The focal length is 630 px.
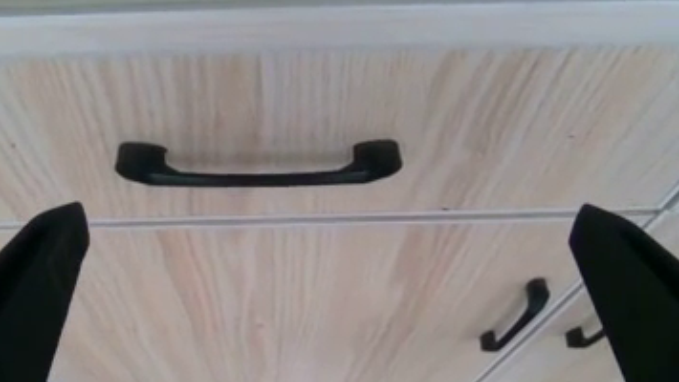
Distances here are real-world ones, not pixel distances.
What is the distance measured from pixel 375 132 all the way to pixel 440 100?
30 mm

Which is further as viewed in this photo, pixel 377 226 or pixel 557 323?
pixel 557 323

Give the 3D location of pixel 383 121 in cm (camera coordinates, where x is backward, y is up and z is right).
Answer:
(-26.4, 2.8, 1.7)

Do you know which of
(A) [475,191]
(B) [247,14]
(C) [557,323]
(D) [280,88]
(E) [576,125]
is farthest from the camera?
(C) [557,323]

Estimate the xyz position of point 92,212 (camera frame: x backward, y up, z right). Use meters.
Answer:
(-0.307, -0.011, -0.122)

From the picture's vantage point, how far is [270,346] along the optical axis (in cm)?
49.9

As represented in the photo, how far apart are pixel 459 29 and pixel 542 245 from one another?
190 millimetres

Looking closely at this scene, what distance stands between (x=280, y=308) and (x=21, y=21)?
0.27 metres

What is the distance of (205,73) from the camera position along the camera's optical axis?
9.12 inches

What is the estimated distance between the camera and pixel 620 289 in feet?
0.38

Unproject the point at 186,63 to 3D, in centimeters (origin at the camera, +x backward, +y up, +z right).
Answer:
(-22.7, 4.5, -5.4)

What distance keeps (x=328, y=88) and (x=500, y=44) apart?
0.06m

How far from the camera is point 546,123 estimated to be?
0.28 metres

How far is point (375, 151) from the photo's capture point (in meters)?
0.27

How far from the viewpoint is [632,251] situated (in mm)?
113

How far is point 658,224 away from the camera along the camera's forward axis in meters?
0.36

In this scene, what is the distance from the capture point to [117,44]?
0.709ft

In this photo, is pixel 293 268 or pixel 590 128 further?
pixel 293 268

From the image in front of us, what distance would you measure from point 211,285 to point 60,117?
173 millimetres

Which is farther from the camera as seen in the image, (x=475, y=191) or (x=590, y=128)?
(x=475, y=191)

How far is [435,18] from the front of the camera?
0.22m

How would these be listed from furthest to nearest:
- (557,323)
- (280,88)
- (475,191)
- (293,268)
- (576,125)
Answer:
(557,323) → (293,268) → (475,191) → (576,125) → (280,88)

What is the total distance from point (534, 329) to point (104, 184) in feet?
1.18
